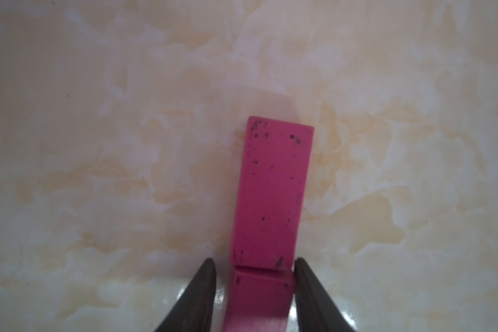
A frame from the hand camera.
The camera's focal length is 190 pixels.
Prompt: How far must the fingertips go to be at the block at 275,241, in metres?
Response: Around 0.028 metres, I'd say.

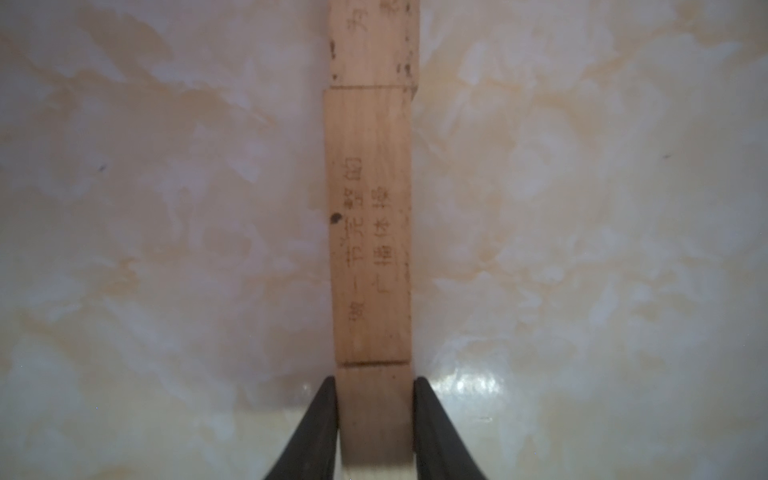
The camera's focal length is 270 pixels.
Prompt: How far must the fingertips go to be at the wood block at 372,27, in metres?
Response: Around 0.103 metres, I'd say.

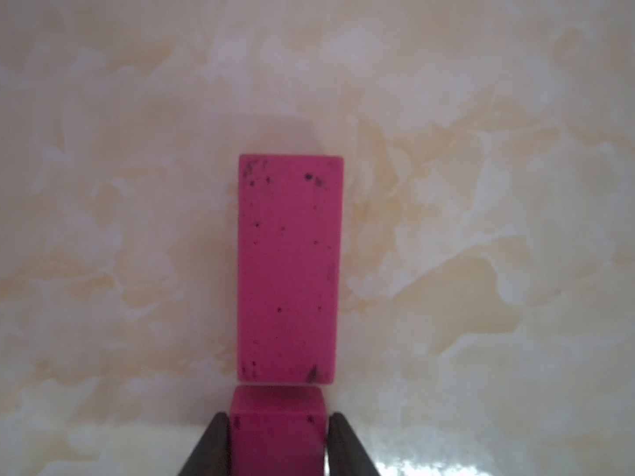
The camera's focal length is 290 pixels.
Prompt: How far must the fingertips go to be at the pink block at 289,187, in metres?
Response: Around 0.071 metres, I'd say.

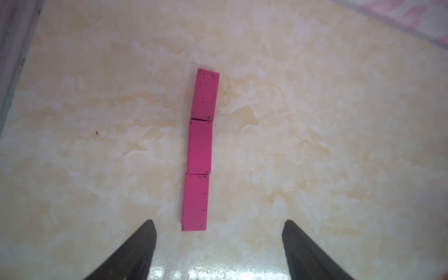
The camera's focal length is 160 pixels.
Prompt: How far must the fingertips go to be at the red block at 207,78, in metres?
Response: Around 0.158 metres, I'd say.

